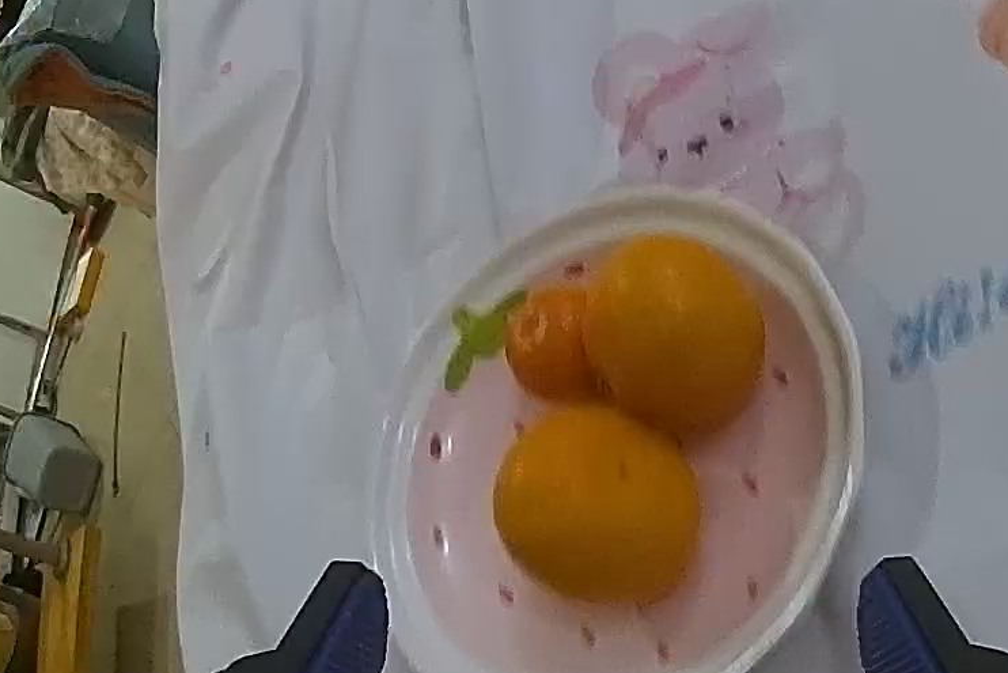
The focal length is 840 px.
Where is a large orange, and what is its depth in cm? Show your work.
Pixel: (673, 321)
Edge pixels: (589, 290), (760, 376)
Size in pixels = sqrt((760 - 589)^2 + (376 - 290)^2) = 191 px
Actual size ≈ 6.0 cm
Depth = focal length * actual size / size in pixels = 840 * 6.0 / 191 = 26.4 cm
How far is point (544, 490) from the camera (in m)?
0.243
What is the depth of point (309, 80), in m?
0.482
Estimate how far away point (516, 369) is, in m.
0.306
